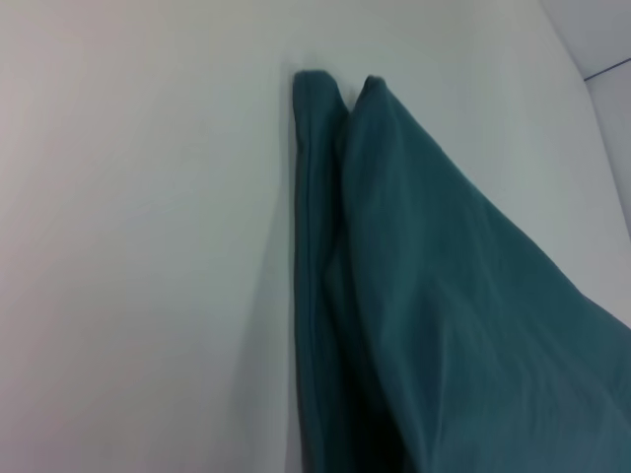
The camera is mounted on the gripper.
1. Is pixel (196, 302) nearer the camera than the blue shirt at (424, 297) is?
Yes.
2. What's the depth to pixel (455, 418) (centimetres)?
Approx. 22.9 centimetres.
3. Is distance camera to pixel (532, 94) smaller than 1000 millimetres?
Yes.
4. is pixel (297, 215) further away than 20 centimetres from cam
Yes.
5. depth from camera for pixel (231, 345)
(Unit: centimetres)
Approx. 19.6 centimetres.
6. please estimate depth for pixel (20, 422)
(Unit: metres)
Approx. 0.136 metres.
